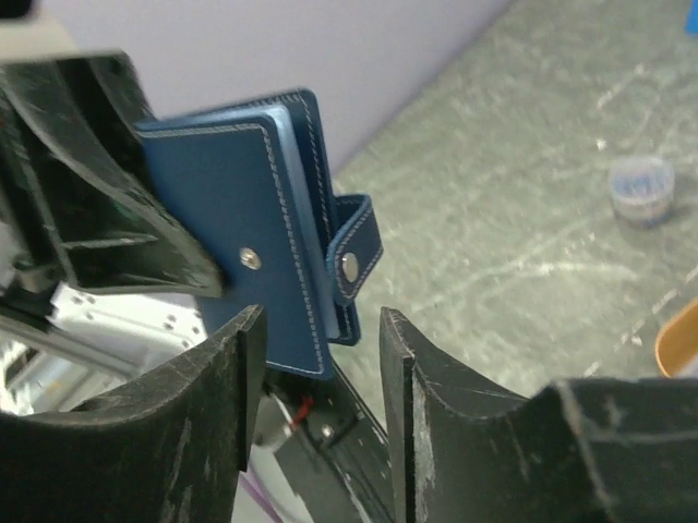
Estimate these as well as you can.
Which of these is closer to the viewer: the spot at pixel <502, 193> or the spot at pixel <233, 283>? the spot at pixel <233, 283>
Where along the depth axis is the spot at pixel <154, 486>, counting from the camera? Around 6.0 cm.
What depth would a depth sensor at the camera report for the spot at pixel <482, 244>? It's 60.2 cm away.
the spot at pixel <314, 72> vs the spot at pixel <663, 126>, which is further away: It's the spot at pixel <314, 72>.
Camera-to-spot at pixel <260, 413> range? I'd estimate 63.3 cm.
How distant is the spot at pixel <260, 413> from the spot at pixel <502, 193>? I get 43.6 cm.
